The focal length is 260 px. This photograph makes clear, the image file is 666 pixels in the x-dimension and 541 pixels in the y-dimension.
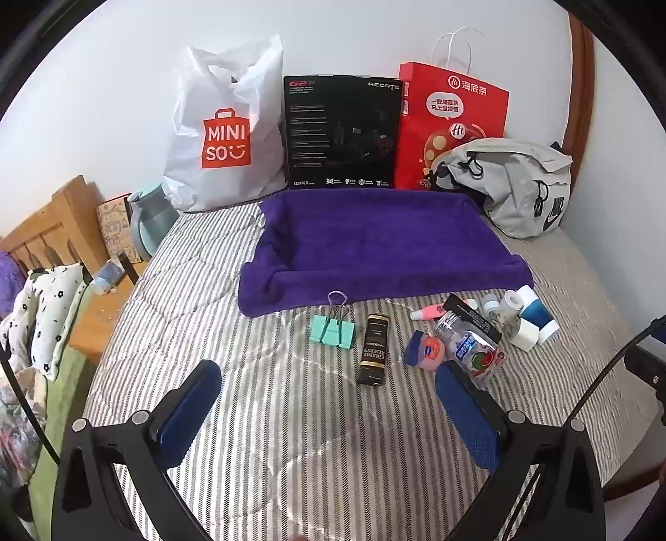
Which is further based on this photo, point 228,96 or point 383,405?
point 228,96

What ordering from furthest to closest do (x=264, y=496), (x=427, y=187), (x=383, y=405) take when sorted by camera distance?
(x=427, y=187)
(x=383, y=405)
(x=264, y=496)

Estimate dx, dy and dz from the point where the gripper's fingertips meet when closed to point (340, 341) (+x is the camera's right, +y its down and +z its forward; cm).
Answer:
(1.1, 1.7, 11.6)

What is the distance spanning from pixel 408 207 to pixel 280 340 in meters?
0.317

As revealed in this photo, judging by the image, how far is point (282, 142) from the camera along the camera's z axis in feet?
1.380

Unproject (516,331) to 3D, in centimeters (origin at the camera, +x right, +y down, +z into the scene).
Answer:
(21.4, 4.9, 23.2)

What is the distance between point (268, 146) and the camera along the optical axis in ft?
1.275

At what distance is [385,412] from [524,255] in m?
0.378

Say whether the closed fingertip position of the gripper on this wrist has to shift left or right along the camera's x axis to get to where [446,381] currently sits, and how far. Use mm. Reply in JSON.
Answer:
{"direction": "right", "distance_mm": 48}

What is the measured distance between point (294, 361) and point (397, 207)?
31.6cm

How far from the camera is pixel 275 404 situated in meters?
0.207

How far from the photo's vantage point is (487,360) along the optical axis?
0.198 m

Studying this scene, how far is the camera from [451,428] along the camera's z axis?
0.605ft

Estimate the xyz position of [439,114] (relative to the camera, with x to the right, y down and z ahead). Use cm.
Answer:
(19.8, -31.4, 35.0)

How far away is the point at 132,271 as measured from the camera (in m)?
0.534

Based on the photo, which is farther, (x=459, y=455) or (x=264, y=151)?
(x=264, y=151)

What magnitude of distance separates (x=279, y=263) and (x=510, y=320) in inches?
11.63

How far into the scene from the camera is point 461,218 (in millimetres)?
401

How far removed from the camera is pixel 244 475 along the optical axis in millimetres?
161

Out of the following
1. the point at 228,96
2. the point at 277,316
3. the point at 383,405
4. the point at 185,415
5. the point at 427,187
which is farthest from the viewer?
the point at 427,187

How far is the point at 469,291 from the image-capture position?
297mm

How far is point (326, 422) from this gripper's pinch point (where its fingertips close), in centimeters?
10.3

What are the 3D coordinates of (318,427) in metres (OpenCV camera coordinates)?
(-0.009, 0.117, 0.193)

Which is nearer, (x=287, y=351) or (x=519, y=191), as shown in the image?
(x=287, y=351)

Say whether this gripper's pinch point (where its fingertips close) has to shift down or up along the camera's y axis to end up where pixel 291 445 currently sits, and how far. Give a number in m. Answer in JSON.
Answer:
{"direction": "down", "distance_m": 0.095}

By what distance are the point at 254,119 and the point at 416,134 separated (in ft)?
0.932

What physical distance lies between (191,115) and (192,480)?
50.5cm
